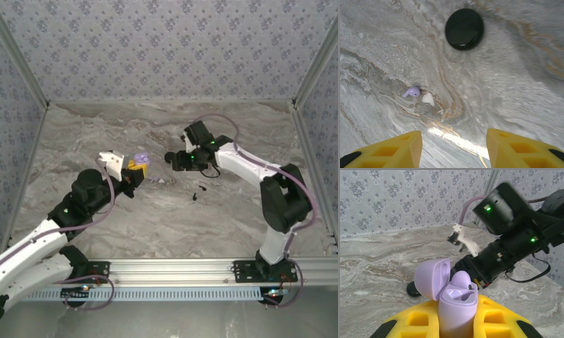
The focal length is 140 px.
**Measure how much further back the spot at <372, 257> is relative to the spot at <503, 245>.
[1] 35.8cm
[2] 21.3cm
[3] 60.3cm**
[2] 21.3cm

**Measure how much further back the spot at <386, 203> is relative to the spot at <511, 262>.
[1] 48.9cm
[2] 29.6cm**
[2] 29.6cm

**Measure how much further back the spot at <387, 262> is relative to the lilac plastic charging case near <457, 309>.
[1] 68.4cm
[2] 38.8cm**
[2] 38.8cm

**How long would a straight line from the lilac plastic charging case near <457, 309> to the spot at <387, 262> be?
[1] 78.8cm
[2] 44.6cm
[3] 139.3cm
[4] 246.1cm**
[2] 44.6cm

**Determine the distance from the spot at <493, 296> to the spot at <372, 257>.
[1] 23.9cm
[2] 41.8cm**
[2] 41.8cm

